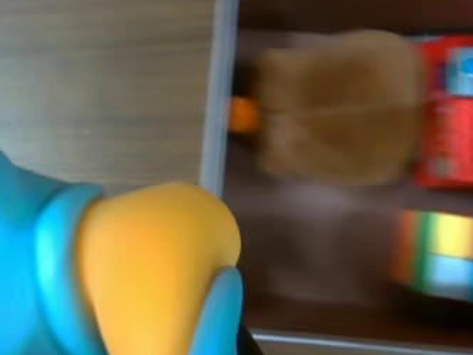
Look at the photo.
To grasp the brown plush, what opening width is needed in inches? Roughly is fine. 3
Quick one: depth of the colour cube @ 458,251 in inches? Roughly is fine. 11
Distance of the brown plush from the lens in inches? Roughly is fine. 10
